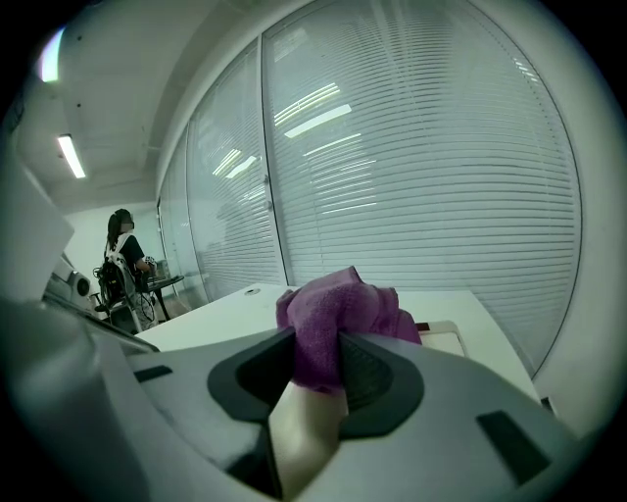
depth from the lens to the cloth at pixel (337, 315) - 9.7 centimetres
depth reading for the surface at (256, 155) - 56.3 centimetres
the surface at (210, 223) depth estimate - 87.9 centimetres
